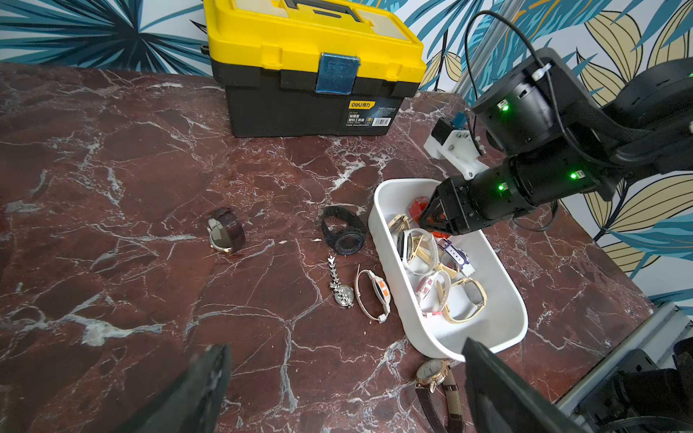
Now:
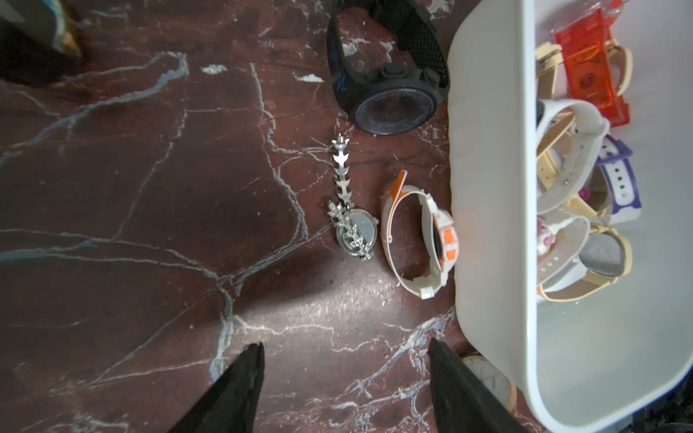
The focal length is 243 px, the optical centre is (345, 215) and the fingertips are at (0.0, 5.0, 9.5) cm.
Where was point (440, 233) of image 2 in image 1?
[378, 284]
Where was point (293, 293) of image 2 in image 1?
[318, 328]
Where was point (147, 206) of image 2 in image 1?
[258, 292]
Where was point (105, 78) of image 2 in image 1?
[248, 250]
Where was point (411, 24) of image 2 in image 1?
[350, 217]
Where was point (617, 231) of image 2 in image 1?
[472, 278]
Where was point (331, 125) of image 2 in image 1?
[327, 254]
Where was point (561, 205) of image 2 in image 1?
[437, 271]
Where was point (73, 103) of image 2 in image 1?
[237, 258]
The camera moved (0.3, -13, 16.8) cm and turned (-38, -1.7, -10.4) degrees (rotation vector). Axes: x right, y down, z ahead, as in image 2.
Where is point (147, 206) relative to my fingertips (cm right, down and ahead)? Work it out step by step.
Same point in image 1: (258, 292)
Lens distortion: small
With the camera's turn undone = (258, 292) rotated by (38, 1.7, 10.4) degrees = (266, 108)
Shift in x = 266 − 147 = 119 px
Pixels from centre = 266 − 345 = -79 px
Depth = (focal length × move right − pixels from centre × move ahead) ÷ shift = (243 × 0.3 − (-79) × 16.8) ÷ 119 = (72.9 − (-1327.2)) ÷ 119 = 1400.1 ÷ 119 = 11.8 cm
Right of the camera = (x − centre x) × depth ÷ focal length = (147 − 345) × 11.8 ÷ 243 = -9.6 cm
Down from the camera = (y − centre y) × depth ÷ focal length = (206 − 215) × 11.8 ÷ 243 = -0.4 cm
Offset = (right, down, depth) − fingertips = (-9.6, -0.4, 11.8) − (0.0, 5.0, 9.5) = (-9.6, -5.4, 2.3) cm
Between the fingers? no
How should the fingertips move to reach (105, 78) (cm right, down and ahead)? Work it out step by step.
Same point in image 1: (248, 250)
Lens distortion: small
With the camera's turn undone = (248, 250) rotated by (38, 1.7, 10.4) degrees = (252, 55)
Shift in x = 252 − 105 = 147 px
Pixels from centre = 252 − 345 = -93 px
Depth = (focal length × move right − pixels from centre × move ahead) ÷ shift = (243 × 0.3 − (-93) × 16.8) ÷ 147 = (72.9 − (-1562.4)) ÷ 147 = 1635.3 ÷ 147 = 11.1 cm
Right of the camera ≈ -11.0 cm
Down from the camera ≈ -5.9 cm
Offset = (right, down, depth) − fingertips = (-11.0, -5.9, 11.1) − (0.0, 5.0, 9.5) = (-11.0, -10.9, 1.6) cm
Between the fingers? no
